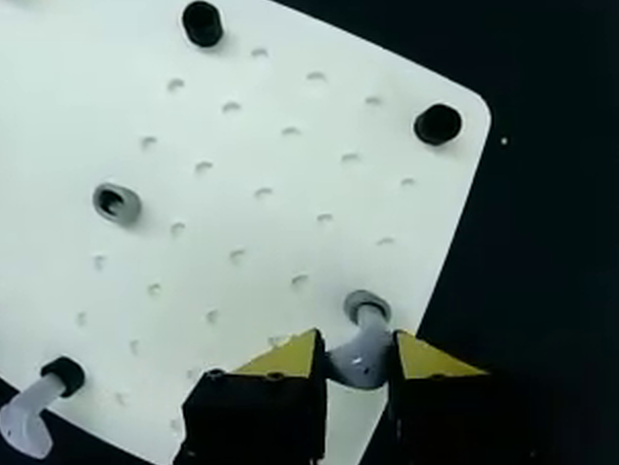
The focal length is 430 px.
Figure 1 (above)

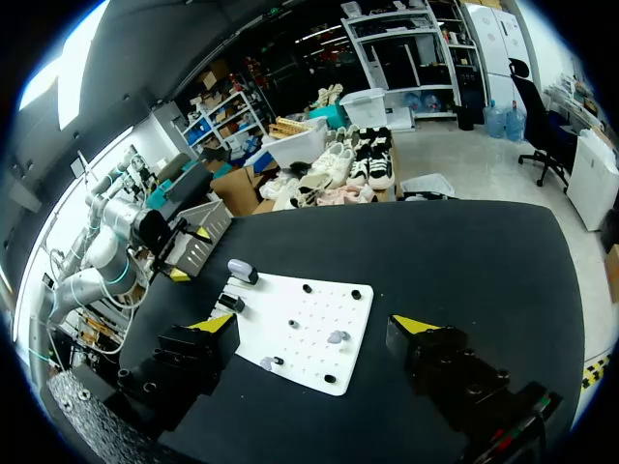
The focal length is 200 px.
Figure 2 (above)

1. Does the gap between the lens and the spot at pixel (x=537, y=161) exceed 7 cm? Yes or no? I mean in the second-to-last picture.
yes
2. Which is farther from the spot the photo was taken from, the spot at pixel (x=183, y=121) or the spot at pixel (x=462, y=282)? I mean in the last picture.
the spot at pixel (x=183, y=121)
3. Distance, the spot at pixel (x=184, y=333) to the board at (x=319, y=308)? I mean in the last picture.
about 23.7 cm
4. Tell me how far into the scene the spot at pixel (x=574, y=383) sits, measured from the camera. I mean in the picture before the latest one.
about 14.8 cm
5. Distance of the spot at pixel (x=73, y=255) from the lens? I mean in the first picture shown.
about 12.5 cm
